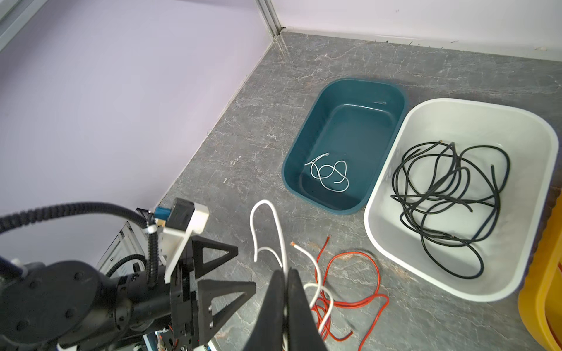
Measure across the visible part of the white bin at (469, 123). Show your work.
Actual size ≈ 24.6 cm
Opposite edges: (432, 283), (485, 103)
Apparent size = √((485 − 432)² + (283 − 103)²) = 188 px
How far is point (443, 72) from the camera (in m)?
0.386
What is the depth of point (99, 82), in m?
0.436
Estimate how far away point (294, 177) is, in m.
0.400
